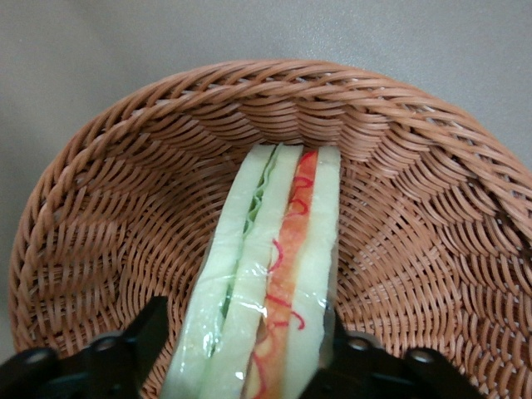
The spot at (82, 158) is 2.1 inches above the table.
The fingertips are 1.9 inches off the table.
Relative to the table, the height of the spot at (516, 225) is 2.0 inches.
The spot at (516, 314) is 1.5 inches above the table.
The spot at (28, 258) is 2.1 inches above the table.
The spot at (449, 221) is 1.0 inches above the table.
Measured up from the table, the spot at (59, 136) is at 0.0 inches.
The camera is 7.6 inches above the table.
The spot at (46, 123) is 0.0 inches above the table.
